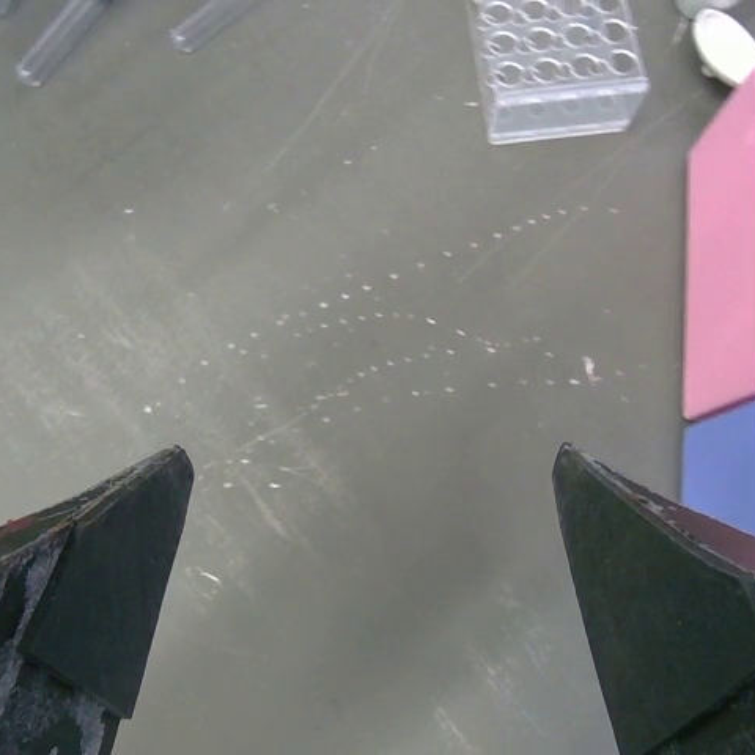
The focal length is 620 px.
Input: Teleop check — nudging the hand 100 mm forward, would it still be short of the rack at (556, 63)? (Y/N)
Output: Y.
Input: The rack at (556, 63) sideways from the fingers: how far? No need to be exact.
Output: Roughly 90 mm right.
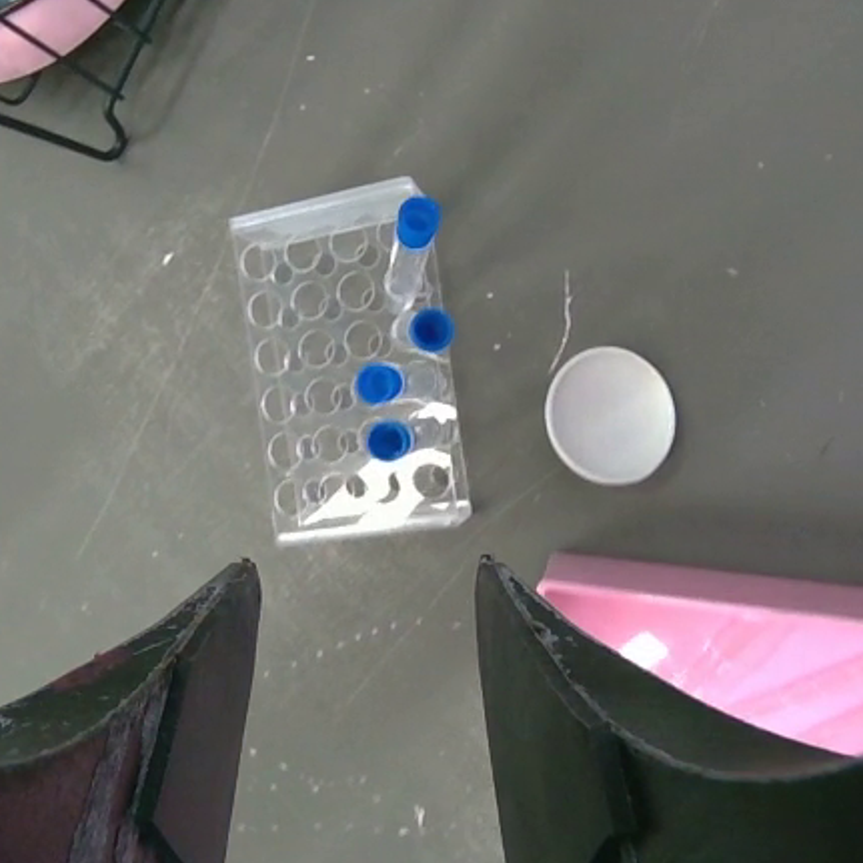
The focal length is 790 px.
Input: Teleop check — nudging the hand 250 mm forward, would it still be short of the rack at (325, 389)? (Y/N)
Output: N.
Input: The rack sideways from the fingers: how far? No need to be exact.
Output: Roughly 20 mm left.
